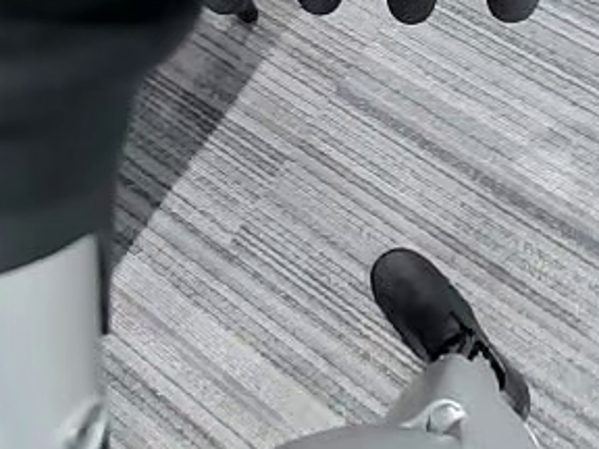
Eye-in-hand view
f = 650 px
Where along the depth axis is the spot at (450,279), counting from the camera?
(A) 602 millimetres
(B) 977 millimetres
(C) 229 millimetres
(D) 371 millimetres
(A)
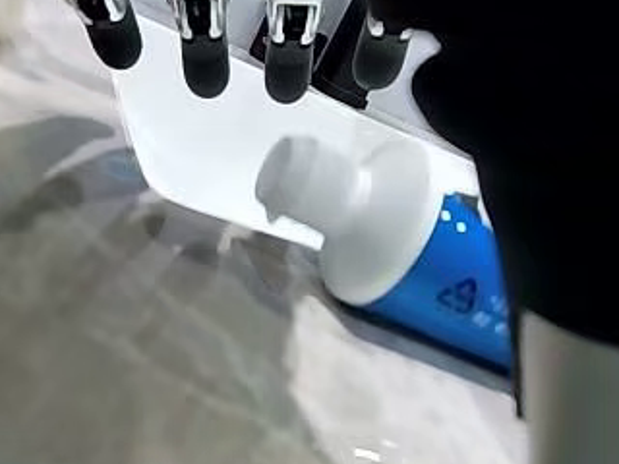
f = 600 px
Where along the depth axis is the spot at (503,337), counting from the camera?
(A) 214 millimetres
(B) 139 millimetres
(A)
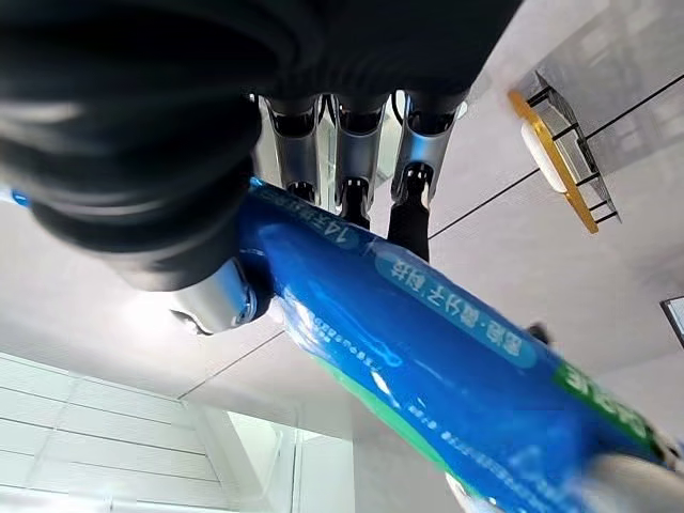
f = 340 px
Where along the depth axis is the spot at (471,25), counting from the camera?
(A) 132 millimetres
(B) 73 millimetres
(B)
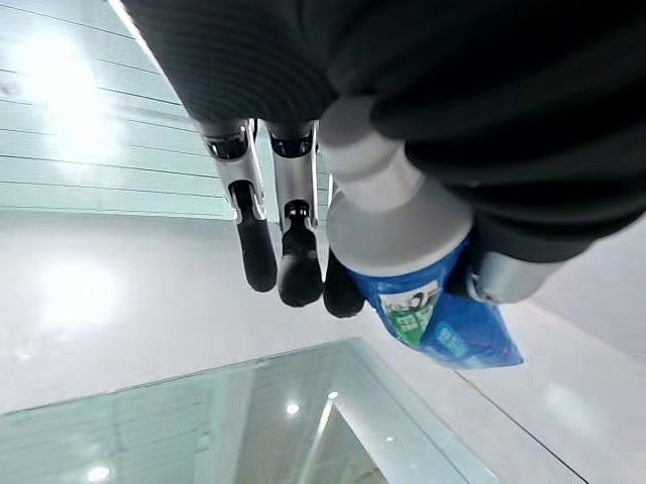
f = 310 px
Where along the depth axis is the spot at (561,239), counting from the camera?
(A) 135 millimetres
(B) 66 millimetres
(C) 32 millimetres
(B)
